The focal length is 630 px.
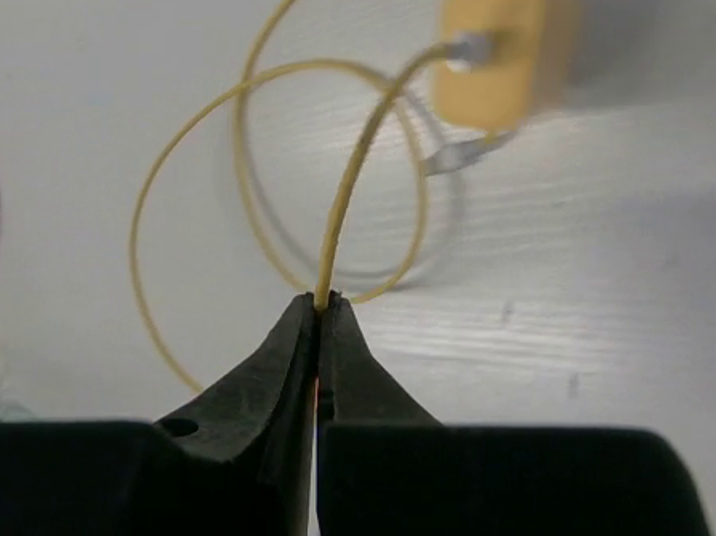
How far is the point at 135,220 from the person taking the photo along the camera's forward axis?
0.357 meters

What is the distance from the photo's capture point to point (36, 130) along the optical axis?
0.388m

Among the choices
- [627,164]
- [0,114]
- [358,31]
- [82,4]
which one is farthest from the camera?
[0,114]

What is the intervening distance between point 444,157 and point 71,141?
246 mm

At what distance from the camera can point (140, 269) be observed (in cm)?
36.7

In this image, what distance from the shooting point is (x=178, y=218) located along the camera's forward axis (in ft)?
1.103

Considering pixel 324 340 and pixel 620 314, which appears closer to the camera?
pixel 324 340

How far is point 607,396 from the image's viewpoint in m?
0.234

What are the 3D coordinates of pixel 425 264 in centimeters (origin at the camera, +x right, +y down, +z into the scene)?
(2.8, -0.2, 26.1)

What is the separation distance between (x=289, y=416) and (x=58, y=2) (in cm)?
35.2

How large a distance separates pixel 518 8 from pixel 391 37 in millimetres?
75

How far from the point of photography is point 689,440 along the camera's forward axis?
0.222 metres

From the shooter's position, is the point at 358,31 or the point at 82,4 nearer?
the point at 358,31

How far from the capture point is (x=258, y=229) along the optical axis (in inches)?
12.04

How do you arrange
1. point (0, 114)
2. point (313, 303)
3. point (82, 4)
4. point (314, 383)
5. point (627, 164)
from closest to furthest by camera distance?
point (314, 383) → point (313, 303) → point (627, 164) → point (82, 4) → point (0, 114)

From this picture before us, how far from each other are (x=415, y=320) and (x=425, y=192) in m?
0.056

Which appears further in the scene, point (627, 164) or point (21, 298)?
point (21, 298)

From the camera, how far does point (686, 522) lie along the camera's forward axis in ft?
0.104

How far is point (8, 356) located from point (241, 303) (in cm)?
27.4

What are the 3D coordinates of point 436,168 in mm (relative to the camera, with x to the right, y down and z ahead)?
(31, -39, 245)

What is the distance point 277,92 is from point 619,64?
14.3 centimetres

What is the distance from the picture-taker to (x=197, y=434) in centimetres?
7.0

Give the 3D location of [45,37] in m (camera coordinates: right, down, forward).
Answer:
(-0.185, -0.136, 0.357)
